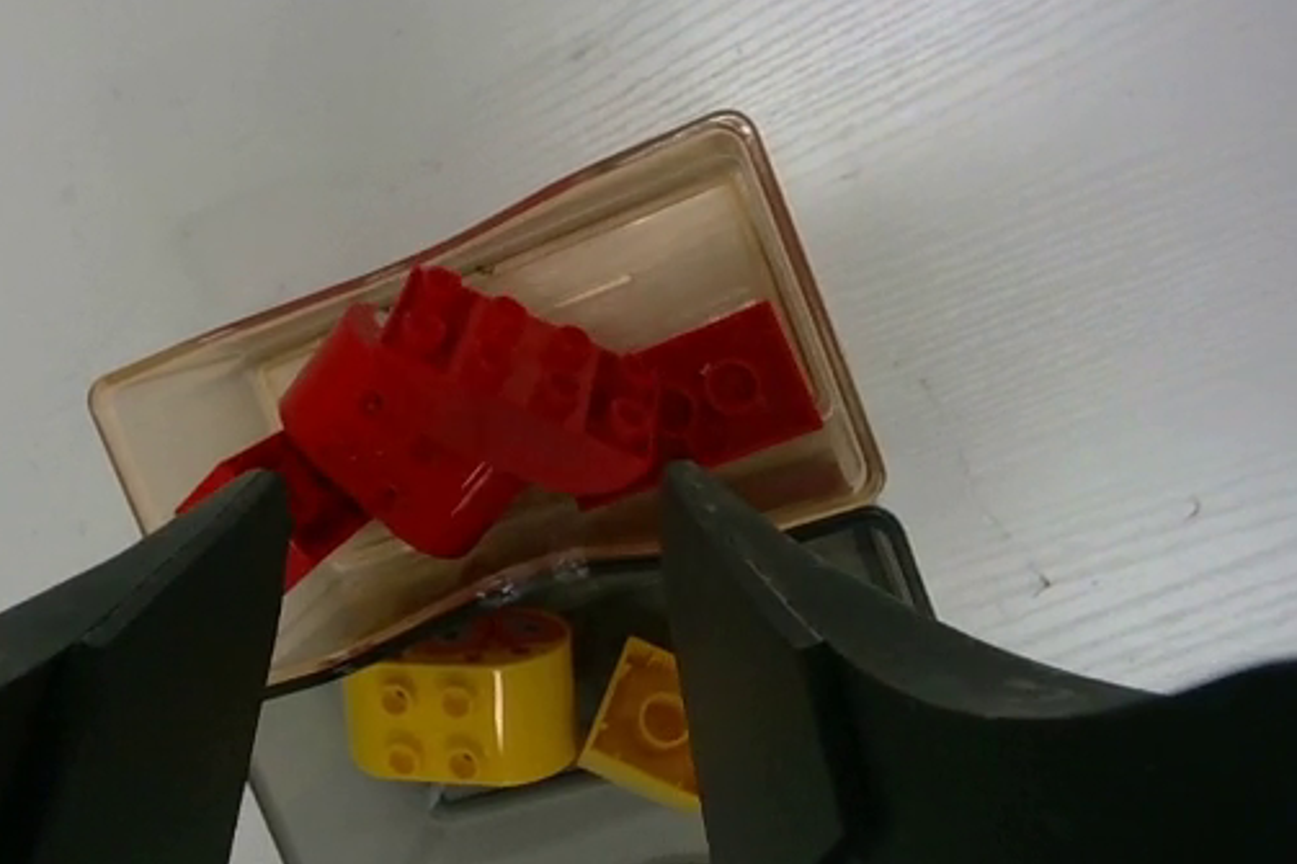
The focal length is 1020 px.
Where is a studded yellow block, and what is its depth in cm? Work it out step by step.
Position in the image: (470, 707)
Endpoints: (349, 710), (572, 692)
Size in pixels = sqrt((572 - 349)**2 + (710 - 692)**2) = 224 px
True size ~ 5.7 cm
Distance from the camera = focal length * true size / size in pixels = 1020 * 5.7 / 224 = 26.0 cm
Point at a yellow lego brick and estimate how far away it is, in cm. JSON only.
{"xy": [638, 749], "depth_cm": 24.8}
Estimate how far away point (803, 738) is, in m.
0.08
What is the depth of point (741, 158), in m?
0.25
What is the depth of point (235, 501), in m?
0.13
